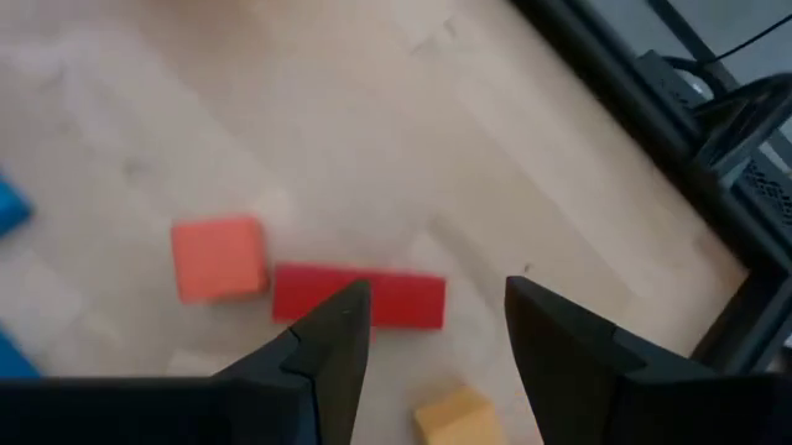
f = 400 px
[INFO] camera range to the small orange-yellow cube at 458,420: 169 mm
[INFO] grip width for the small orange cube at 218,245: 32 mm
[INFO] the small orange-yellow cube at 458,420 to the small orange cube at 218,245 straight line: 122 mm
